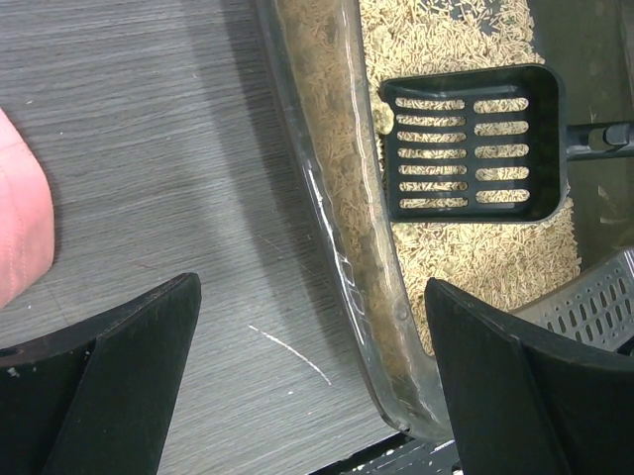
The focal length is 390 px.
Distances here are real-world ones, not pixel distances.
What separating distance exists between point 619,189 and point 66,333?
0.37m

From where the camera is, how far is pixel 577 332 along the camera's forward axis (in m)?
0.26

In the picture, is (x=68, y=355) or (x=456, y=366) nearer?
(x=68, y=355)

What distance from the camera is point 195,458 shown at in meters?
0.26

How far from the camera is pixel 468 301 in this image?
11.4 centimetres

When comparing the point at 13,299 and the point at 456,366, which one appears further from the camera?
the point at 13,299

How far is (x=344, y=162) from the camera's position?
18.9cm

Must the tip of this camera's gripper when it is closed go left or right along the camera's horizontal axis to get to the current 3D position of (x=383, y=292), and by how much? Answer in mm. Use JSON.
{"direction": "right", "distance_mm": 37}

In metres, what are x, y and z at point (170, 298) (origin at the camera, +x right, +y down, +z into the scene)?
(-0.045, 0.018, 0.119)

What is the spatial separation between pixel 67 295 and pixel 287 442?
0.589ft

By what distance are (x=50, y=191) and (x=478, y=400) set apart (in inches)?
9.23

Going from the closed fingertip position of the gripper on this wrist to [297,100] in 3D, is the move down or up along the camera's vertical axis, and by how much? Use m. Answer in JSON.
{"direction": "up", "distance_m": 0.086}

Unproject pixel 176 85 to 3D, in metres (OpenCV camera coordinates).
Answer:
(-0.087, -0.095, 0.238)

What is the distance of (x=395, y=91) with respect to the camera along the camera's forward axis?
25.9 cm

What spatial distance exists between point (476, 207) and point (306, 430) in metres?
0.20

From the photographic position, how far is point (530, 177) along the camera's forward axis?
261mm

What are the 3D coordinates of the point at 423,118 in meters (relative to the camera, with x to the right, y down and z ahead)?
(0.073, -0.084, 0.267)

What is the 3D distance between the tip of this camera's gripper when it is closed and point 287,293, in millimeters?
126

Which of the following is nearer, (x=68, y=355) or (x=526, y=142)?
(x=68, y=355)

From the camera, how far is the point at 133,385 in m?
0.10

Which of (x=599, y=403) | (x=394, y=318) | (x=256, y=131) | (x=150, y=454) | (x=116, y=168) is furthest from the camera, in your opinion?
(x=256, y=131)

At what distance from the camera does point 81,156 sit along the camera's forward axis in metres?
0.23

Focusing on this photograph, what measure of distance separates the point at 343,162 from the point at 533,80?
156mm

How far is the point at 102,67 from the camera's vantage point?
0.738 ft

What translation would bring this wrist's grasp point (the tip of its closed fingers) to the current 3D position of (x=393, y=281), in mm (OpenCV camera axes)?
(41, 5, 49)

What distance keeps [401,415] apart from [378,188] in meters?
0.14

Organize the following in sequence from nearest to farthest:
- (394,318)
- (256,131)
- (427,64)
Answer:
1. (394,318)
2. (256,131)
3. (427,64)
